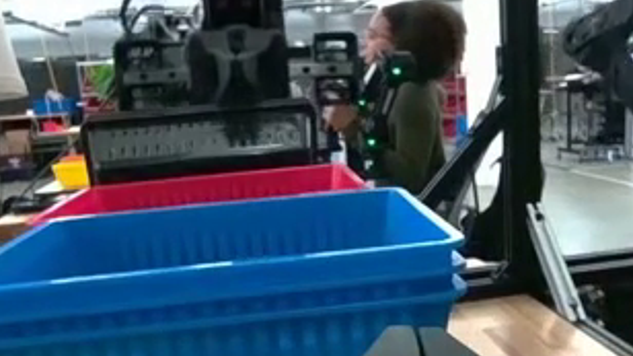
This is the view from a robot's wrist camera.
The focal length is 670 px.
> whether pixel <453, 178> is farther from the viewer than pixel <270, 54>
Yes.
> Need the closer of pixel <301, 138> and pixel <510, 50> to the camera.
Pixel <301, 138>.
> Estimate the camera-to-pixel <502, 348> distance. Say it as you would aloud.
Six hundred forty-four millimetres.
